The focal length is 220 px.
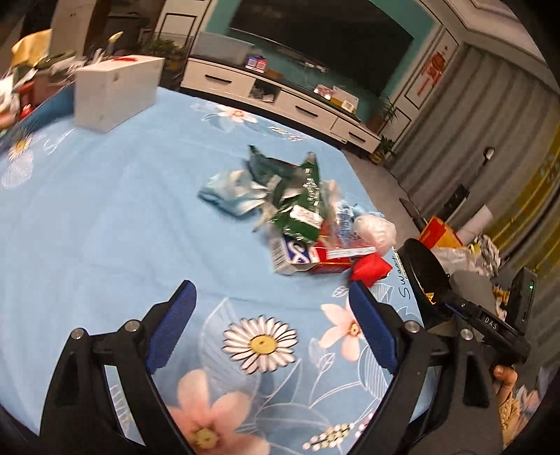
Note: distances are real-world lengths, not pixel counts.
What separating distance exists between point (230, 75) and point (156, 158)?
1.594 metres

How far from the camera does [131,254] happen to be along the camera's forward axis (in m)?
0.176

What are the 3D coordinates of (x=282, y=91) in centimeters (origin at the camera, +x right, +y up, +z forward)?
(10.0, 113.1, 157.6)

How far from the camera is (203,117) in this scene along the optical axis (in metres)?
0.422

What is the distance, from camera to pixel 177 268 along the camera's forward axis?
0.191m

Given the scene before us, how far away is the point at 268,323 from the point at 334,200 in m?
0.187

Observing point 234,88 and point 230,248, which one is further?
point 234,88

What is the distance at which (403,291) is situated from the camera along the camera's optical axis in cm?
30.9

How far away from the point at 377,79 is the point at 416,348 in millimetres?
2457

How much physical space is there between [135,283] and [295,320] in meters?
0.160

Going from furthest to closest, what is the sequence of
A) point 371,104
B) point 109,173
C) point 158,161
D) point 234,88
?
point 371,104 → point 234,88 → point 158,161 → point 109,173

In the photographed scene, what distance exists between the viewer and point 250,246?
0.809 feet

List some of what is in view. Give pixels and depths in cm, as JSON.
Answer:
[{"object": "white plastic bag", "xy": [376, 227], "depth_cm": 28.9}, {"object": "blue flowered tablecloth", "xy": [105, 216], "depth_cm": 18.5}, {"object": "white box", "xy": [111, 91], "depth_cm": 22.3}, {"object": "small carton", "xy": [289, 253], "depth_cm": 23.6}, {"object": "red packet", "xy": [371, 267], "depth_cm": 25.5}]

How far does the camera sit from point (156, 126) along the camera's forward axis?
333mm

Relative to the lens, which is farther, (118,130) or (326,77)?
(326,77)

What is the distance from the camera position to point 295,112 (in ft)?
5.663

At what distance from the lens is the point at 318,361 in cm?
18.3

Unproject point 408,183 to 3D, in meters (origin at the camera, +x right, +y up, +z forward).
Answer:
(1.667, 0.510, 2.193)
